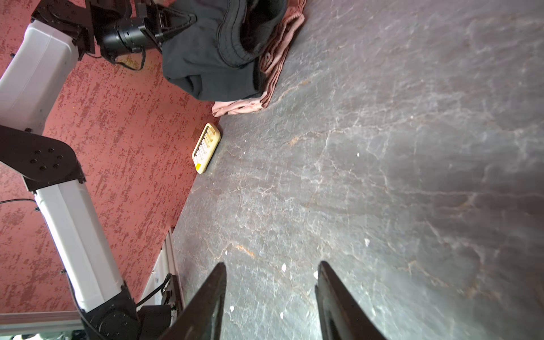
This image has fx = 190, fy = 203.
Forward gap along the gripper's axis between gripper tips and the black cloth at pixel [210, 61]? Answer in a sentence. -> Moving straight along its axis, the tool tip reaches the level of the black cloth after 35.0 centimeters.
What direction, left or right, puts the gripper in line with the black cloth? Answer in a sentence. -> The side of the gripper that the black cloth is on is the left.
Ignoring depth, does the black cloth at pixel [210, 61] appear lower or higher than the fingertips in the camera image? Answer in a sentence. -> The black cloth at pixel [210, 61] is higher in the camera image.
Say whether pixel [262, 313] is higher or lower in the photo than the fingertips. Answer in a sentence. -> Pixel [262, 313] is lower in the photo.
